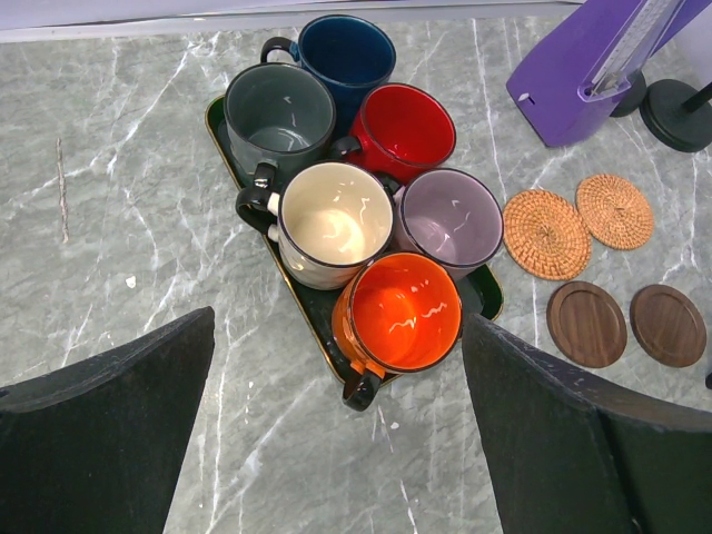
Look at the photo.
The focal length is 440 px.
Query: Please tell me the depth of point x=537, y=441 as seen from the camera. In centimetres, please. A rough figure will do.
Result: Point x=537, y=441 sits about 9 centimetres away.
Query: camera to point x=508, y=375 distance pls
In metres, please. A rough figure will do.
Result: Close to 0.10 metres.
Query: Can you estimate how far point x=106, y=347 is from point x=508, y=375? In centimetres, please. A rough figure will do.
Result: approx 35 centimetres
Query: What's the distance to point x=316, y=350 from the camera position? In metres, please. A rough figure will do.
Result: It's roughly 0.38 metres from the lens.
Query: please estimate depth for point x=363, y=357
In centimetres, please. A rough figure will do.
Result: Somewhere near 32 centimetres.
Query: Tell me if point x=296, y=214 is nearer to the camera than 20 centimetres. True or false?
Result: False
